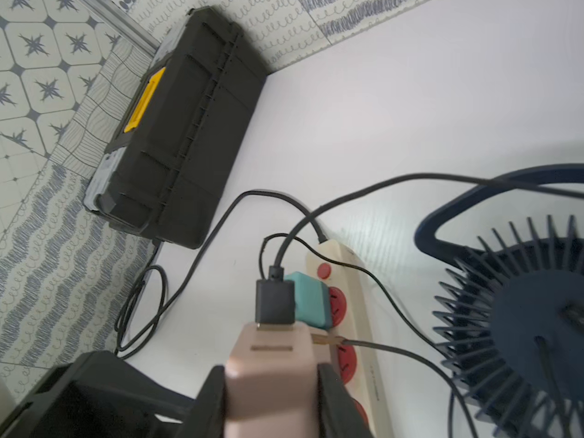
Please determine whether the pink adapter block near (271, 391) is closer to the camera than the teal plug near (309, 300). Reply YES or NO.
YES
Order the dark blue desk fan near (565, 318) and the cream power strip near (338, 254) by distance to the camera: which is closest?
the dark blue desk fan
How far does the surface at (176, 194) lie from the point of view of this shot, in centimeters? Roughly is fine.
approx. 51 centimeters
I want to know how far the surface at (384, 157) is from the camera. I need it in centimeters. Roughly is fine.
approx. 38 centimeters
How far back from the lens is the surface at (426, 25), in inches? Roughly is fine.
approx. 17 inches
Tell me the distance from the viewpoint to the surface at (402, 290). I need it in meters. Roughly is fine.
approx. 0.31 meters
